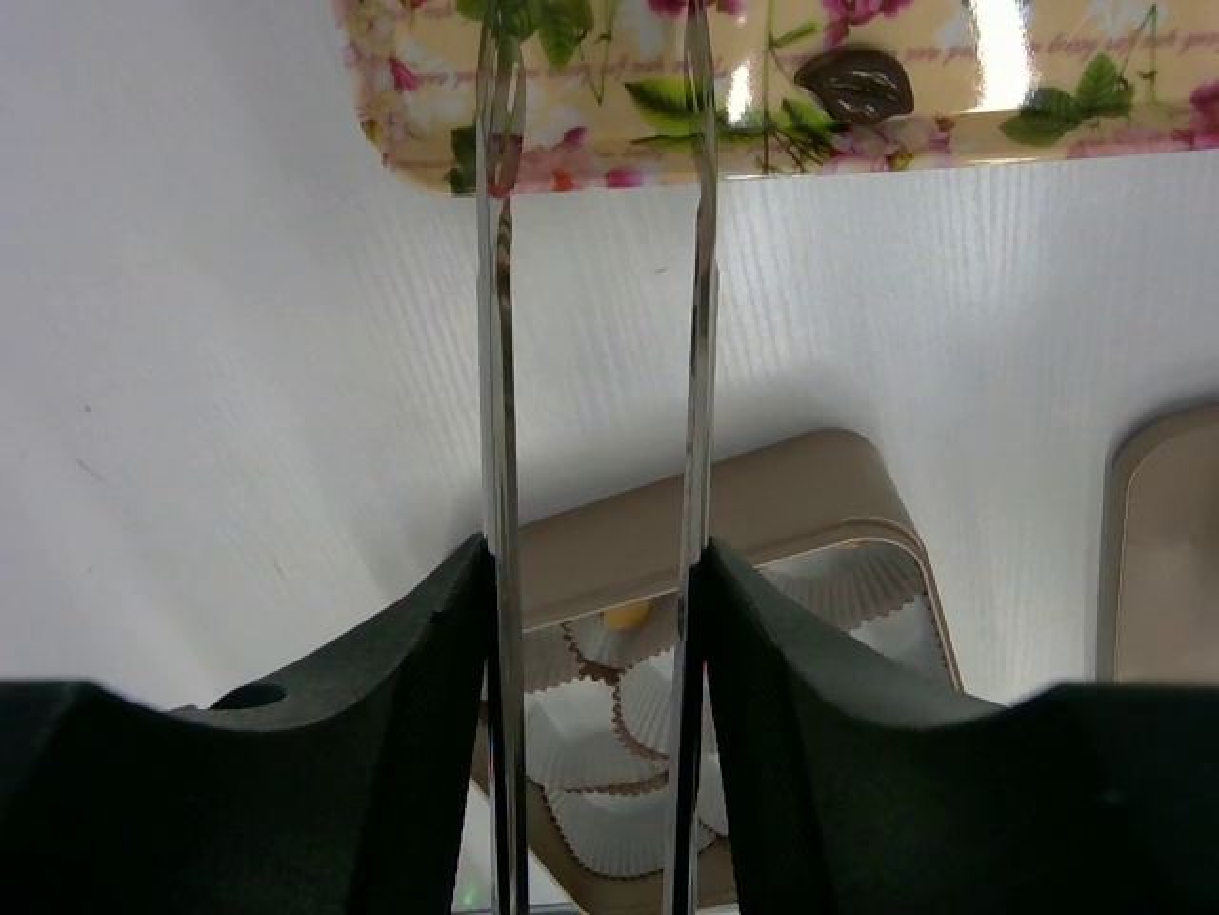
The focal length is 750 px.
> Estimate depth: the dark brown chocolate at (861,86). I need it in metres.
Roughly 0.196 m from the viewpoint.
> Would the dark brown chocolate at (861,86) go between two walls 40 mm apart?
yes
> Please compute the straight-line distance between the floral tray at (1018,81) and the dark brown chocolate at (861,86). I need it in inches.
Straight line: 1.8 in.
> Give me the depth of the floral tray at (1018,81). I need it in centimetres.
Maybe 20.2 cm.
